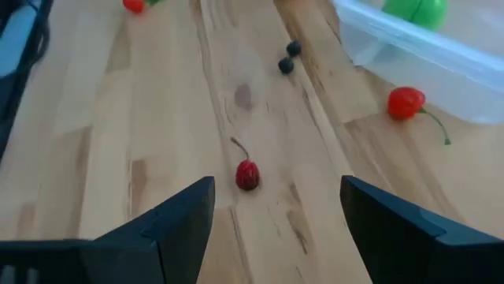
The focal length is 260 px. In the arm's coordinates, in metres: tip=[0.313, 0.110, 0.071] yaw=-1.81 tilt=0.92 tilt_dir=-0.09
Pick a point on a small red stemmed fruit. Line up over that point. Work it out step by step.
Small red stemmed fruit: at (246, 173)
Where the gripper would land: (292, 230)
Gap right in the picture ≈ -0.031 m
Gap up in the picture ≈ 0.041 m
Picture right, in the arm's axes = (cos(yaw), sin(yaw)) = (cos(-1.81), sin(-1.81)) = (-0.237, -0.972)
Picture up, in the arm's axes = (-sin(yaw), cos(yaw)) = (0.972, -0.237)
Move = gap right · picture right + gap up · picture up = -0.031 · (-0.237, -0.972) + 0.041 · (0.972, -0.237) = (0.047, 0.020) m
New position = tip + move = (0.313, 0.110) + (0.047, 0.020) = (0.360, 0.130) m
Distance to move = √(0.047² + 0.020²) = 0.051 m
Lined up before the move (within 0.02 m)? 0.051 ≥ 0.02, so no
